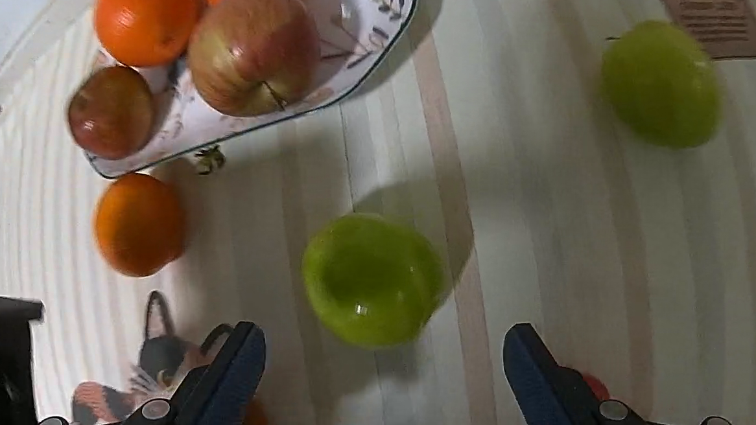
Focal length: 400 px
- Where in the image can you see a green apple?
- (x=372, y=279)
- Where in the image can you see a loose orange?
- (x=139, y=223)
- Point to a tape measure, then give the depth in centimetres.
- I can't find the tape measure in this picture.
